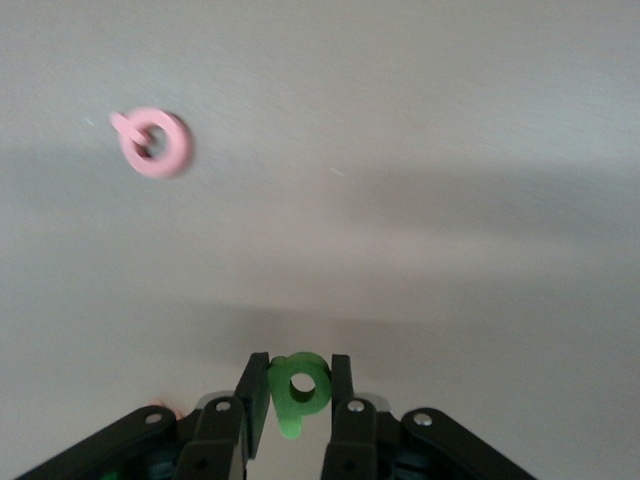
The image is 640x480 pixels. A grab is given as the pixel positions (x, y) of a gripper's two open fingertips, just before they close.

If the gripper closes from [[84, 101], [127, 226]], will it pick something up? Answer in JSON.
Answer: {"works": false, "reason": "misses"}

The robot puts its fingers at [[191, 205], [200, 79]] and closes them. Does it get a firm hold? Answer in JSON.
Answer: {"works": false, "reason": "slips"}

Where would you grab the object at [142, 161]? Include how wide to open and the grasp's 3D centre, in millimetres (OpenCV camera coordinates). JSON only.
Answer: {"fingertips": [[155, 88], [157, 195]], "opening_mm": 53, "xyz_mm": [-85, -51, 197]}

